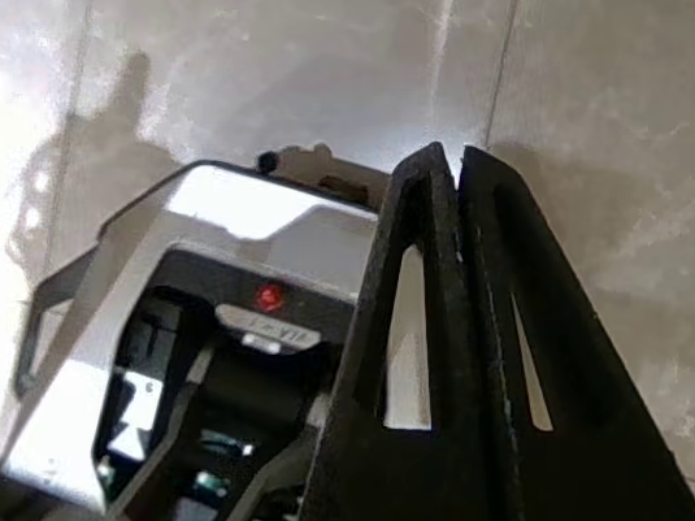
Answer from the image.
Q: distance between point <165, 16> and point <25, 235>?
1: 39 cm
2: 7 cm
3: 12 cm
4: 22 cm
Answer: 1
How far is point <224, 134> from me, looking through this camera?
1: 185 cm
2: 117 cm
3: 292 cm
Answer: 2
distance camera point <412, 77>
1: 241 cm
2: 110 cm
Answer: 2
I want the one farther from the camera, point <25, 235> or point <564, 66>.
1: point <564, 66>
2: point <25, 235>
Answer: 2
Say the depth of point <165, 16>.
1: 404 cm
2: 218 cm
3: 118 cm
Answer: 3
What distance is point <92, 155> from the camera at?
1: 122 cm
2: 199 cm
3: 46 cm
4: 75 cm
Answer: 1
How distant is point <564, 66> from point <92, 155>?
1: 36 cm
2: 67 cm
Answer: 2
